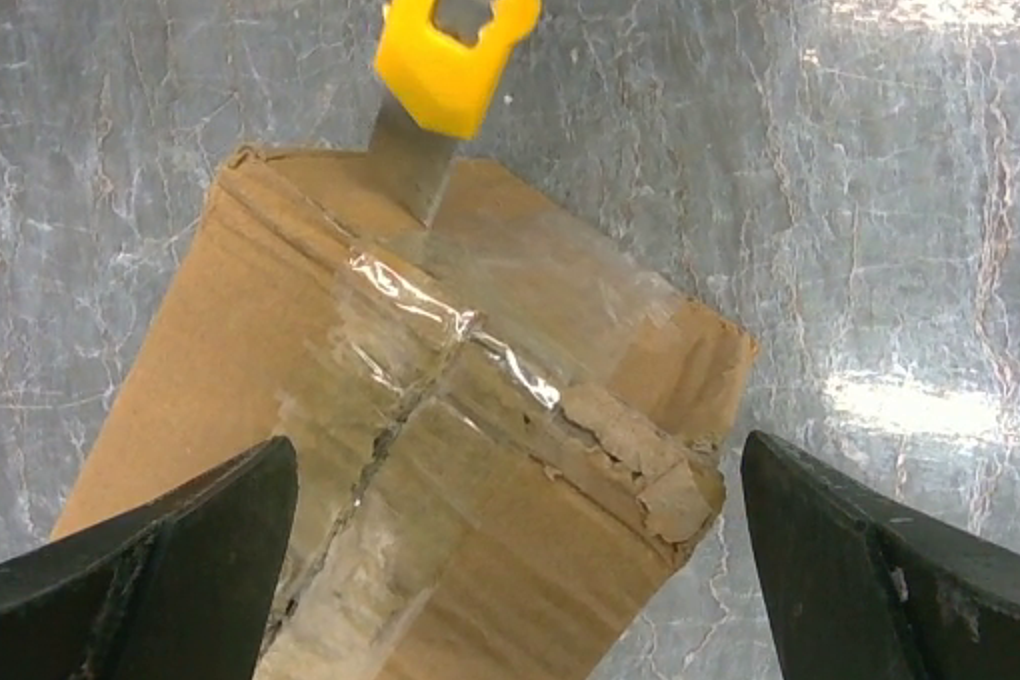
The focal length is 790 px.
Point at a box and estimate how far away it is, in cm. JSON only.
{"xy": [503, 401], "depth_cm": 13.4}
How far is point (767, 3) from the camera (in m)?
0.238
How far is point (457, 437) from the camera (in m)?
0.138
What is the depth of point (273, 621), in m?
0.159
